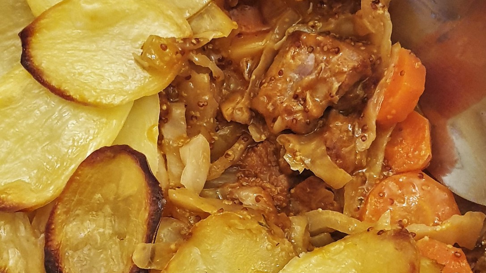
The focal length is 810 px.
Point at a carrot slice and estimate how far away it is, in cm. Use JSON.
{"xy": [410, 200], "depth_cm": 28.8}
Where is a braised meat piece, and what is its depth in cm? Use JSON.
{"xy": [308, 80], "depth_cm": 28.5}
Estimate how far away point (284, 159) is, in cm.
28.9
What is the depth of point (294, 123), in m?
0.285
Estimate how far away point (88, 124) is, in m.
0.266
